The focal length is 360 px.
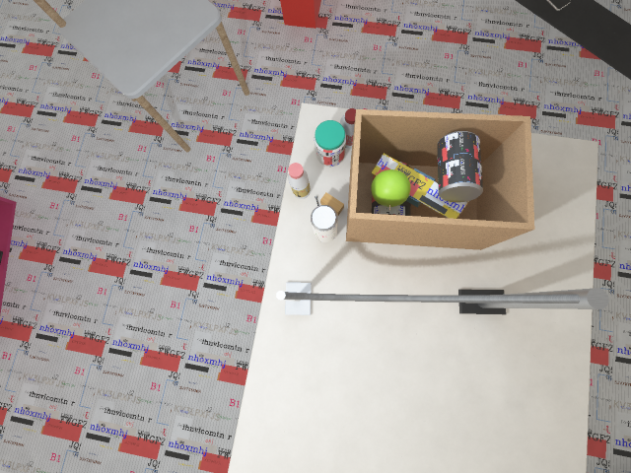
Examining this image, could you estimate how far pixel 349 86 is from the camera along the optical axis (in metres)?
1.66

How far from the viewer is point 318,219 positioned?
69.5cm

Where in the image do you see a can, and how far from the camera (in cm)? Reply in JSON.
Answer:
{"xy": [459, 167], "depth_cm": 61.8}

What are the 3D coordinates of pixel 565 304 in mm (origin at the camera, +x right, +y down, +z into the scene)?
(330, 90, 475)

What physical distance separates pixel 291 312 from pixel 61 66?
1.83 metres

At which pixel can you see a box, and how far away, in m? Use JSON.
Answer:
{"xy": [422, 188], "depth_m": 0.699}

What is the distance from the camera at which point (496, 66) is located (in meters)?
1.63

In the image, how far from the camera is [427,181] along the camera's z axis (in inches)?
27.40

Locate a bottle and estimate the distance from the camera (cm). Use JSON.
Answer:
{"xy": [299, 180], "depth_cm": 73.7}

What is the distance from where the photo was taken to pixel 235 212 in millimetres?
1570

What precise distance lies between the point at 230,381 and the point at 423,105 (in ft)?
4.73

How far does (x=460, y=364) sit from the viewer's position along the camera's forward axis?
0.76 metres

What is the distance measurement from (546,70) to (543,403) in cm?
151.3

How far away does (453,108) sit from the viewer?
1607mm

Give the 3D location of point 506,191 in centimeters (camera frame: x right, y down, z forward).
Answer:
(35.6, -8.4, 67.2)

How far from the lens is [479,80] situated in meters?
1.63

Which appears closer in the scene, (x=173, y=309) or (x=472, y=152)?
(x=472, y=152)

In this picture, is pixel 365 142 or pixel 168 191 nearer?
pixel 365 142

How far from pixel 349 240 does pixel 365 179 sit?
151mm

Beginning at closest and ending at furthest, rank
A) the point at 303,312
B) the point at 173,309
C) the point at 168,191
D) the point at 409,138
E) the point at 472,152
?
the point at 472,152, the point at 409,138, the point at 303,312, the point at 173,309, the point at 168,191
